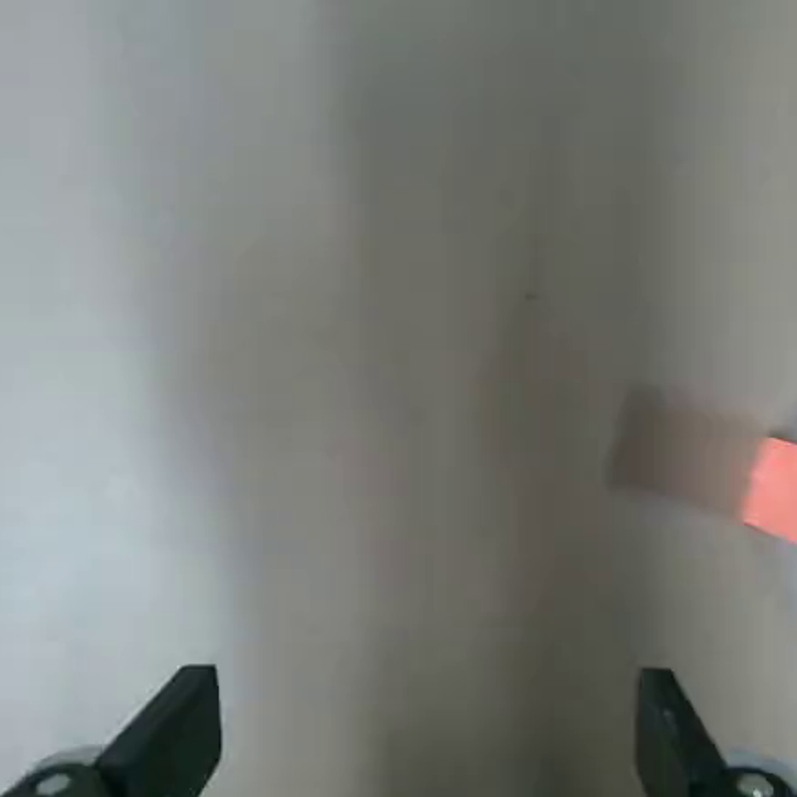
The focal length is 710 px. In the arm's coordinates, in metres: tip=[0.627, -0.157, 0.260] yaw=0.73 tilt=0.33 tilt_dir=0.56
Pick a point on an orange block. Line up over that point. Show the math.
Orange block: pixel (788, 475)
Where the gripper would land: (315, 458)
Error right in the image ≈ 0.310 m
Error up in the image ≈ -0.027 m
Image right, in the arm's axes = (cos(yaw), sin(yaw)) = (cos(0.73), sin(0.73)) = (0.745, 0.667)
Image up, in the arm's axes = (-sin(yaw), cos(yaw)) = (-0.667, 0.745)
Move = error right × image right + error up × image up = 0.310 × (0.745, 0.667) + (-0.027) × (-0.667, 0.745) = (0.249, 0.187) m
Target = tip + move = (0.627, -0.157) + (0.249, 0.187) = (0.876, 0.030) m
Distance to move = √(0.249² + 0.187²) = 0.311 m
Lined up to begin with (within 0.02 m)? 0.311 ≥ 0.02, so no
